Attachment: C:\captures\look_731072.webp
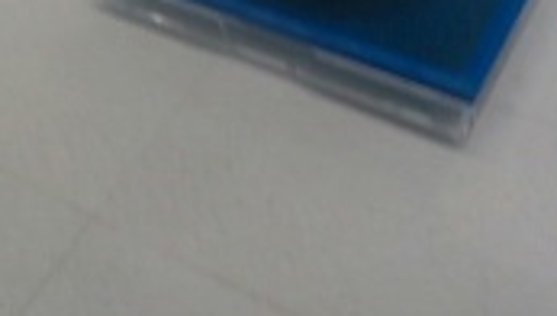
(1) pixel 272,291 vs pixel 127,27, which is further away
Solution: Looks like pixel 127,27.
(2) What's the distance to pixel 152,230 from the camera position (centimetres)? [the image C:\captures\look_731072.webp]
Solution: 20.2 centimeters from the camera.
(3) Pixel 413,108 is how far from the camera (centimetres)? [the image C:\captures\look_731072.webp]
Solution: It's roughly 22.0 centimeters from the lens.
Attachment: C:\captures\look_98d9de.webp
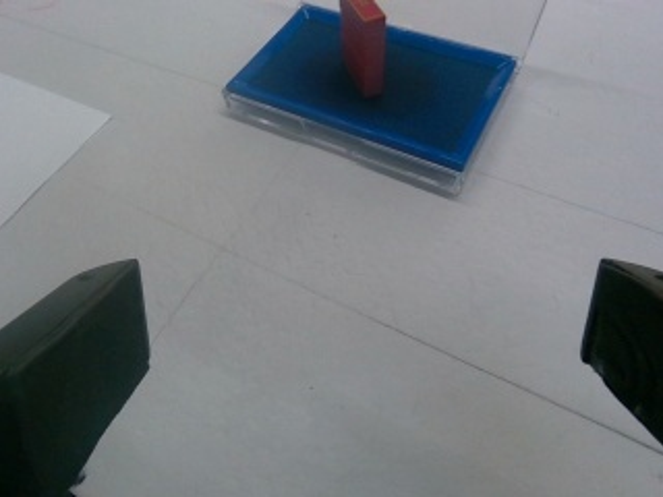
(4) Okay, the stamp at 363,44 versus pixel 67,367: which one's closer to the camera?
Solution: Pixel 67,367 is nearer the lens.
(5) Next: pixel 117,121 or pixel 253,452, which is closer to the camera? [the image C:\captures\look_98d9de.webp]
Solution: Pixel 253,452 is the nearer one.
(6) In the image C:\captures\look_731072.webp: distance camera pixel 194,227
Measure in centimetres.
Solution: Estimated at 20.2 centimeters.
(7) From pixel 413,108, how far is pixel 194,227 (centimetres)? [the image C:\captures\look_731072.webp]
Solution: It comes to 7.6 centimeters.
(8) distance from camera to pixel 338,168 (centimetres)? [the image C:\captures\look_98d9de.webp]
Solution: Approximately 22.9 centimeters.
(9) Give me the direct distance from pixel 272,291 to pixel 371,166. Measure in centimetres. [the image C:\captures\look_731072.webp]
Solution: Approximately 5.1 centimeters.
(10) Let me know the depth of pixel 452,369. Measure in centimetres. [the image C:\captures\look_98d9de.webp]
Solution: 17.4 centimeters from the camera.
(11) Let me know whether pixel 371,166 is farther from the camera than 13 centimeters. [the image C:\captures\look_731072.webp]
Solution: Yes
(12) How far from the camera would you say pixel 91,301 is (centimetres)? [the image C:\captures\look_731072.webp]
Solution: I'd say 18.8 centimeters.
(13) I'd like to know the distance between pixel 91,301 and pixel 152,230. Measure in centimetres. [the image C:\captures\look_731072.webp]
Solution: About 2.7 centimeters.
